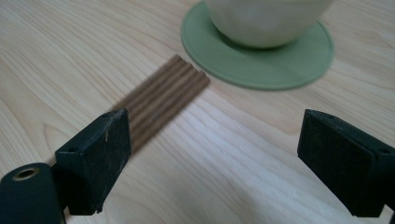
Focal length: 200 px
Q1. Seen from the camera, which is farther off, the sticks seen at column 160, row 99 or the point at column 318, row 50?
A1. The point at column 318, row 50 sits farther back.

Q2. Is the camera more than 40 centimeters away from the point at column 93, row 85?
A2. no

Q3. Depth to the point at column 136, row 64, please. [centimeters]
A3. I'd estimate 18.9 centimeters.

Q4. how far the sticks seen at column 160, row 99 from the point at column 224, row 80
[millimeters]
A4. About 59 millimeters.

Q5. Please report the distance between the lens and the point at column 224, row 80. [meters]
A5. Approximately 0.179 meters.

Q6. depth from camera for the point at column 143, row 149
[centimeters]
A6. Estimated at 14.4 centimeters.

